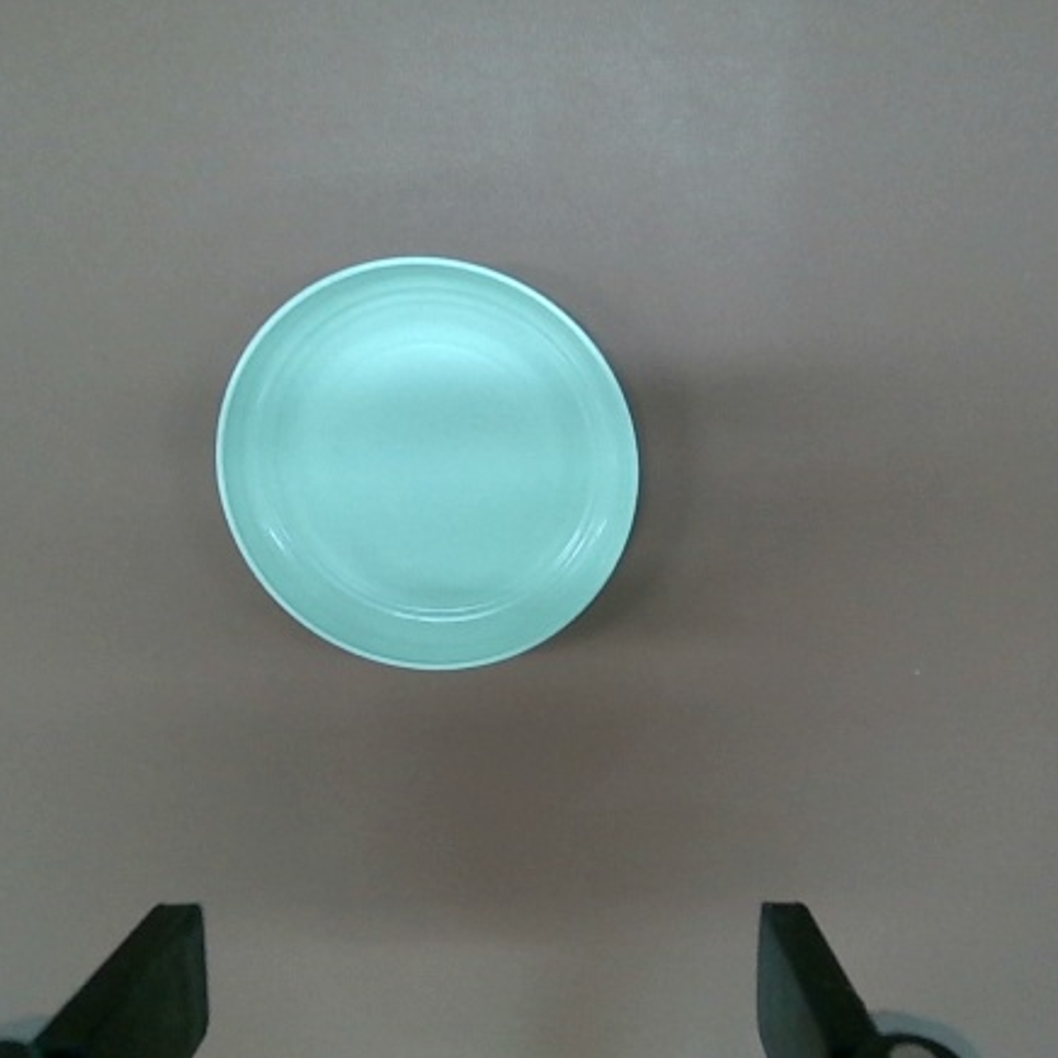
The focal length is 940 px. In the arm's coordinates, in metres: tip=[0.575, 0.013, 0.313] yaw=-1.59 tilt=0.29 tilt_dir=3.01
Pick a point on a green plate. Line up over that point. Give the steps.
Green plate: pixel (430, 450)
Where the gripper would land: (541, 462)
Offset right in the image ≈ -0.054 m
Offset up in the image ≈ 0.007 m
Image right, in the arm's axes = (cos(yaw), sin(yaw)) = (cos(-1.59), sin(-1.59)) = (-0.019, -1.000)
Image up, in the arm's axes = (-sin(yaw), cos(yaw)) = (1.000, -0.019)
Move = offset right × image right + offset up × image up = -0.054 × (-0.019, -1.000) + 0.007 × (1.000, -0.019) = (0.008, 0.054) m
Goal = tip + move = (0.575, 0.013) + (0.008, 0.054) = (0.583, 0.067) m
Length of the move = √(0.008² + 0.054²) = 0.055 m
Lined up already (within 0.02 m)? 0.055 ≥ 0.02, so no
